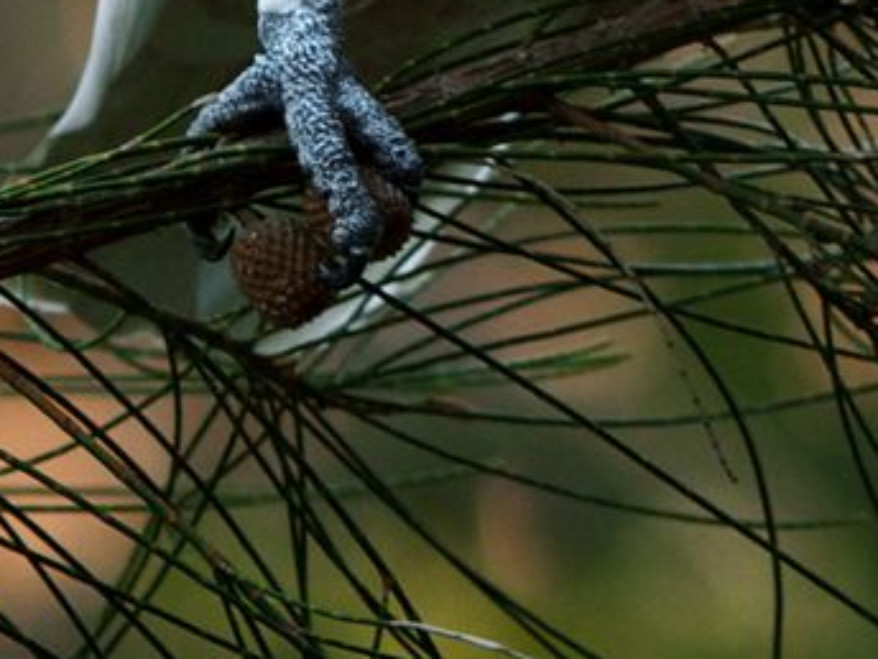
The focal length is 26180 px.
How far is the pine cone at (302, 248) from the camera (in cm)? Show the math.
Edges: (231, 277), (412, 224)
Actual span ≈ 3.1 cm
Span in the image = √((412 − 231)² + (277 − 224)²) = 189 px
Depth = focal length × actual span ÷ span in the image = 26180 × 3.1 ÷ 189 = 429.4 cm
